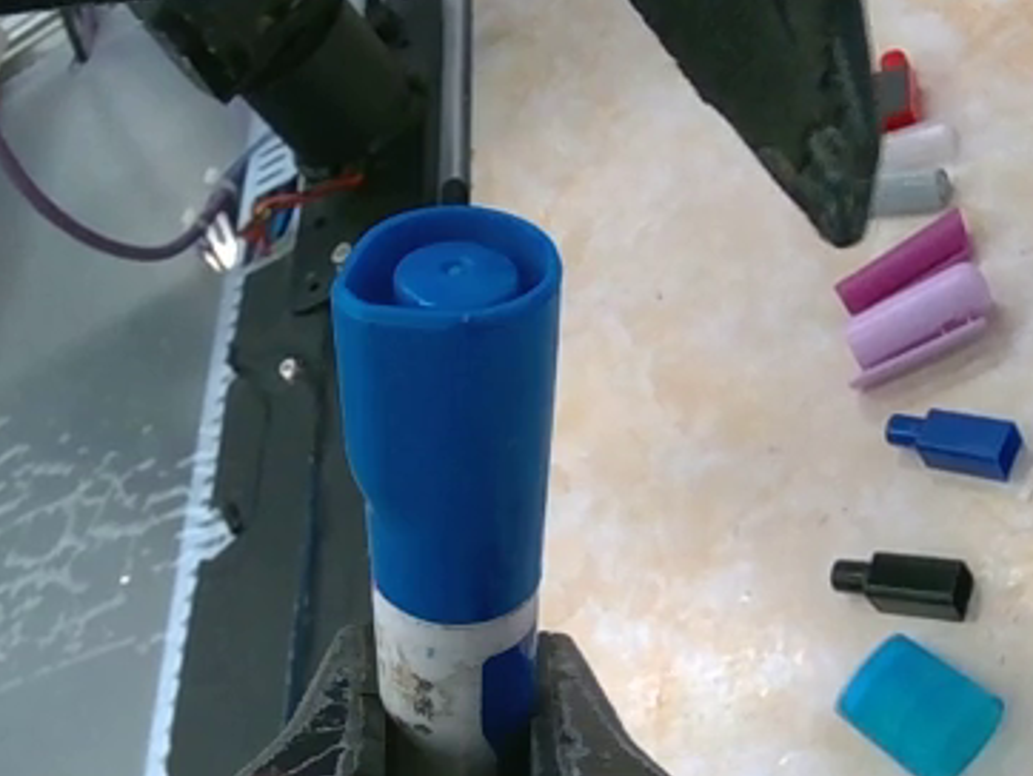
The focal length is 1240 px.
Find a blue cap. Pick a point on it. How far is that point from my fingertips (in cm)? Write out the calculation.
Where the fingertips would meet: pixel (472, 661), depth: about 14.9 cm
Blue cap: pixel (911, 703), depth: about 29.2 cm
Ahead = object depth - fingertip depth = 29.2 - 14.9 = 14.3 cm
Right of the fingertips: about 10.0 cm
Down from the fingertips: about 3.0 cm
Straight-line distance = sqrt(ahead^2 + right^2 + down^2) = sqrt(14.3^2 + 10.0^2 + 3.0^2) = 17.7 cm
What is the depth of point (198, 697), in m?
0.439
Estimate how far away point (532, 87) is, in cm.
53.1
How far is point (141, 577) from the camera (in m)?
0.494
